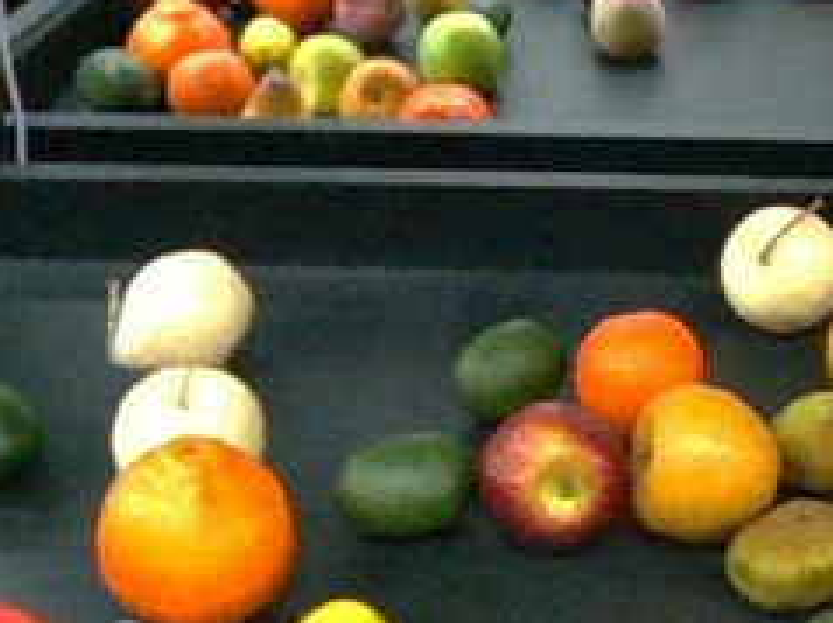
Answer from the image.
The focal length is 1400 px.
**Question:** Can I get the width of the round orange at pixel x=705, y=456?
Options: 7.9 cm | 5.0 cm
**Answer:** 7.9 cm

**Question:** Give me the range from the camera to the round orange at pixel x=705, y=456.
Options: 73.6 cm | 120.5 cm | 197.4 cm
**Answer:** 73.6 cm

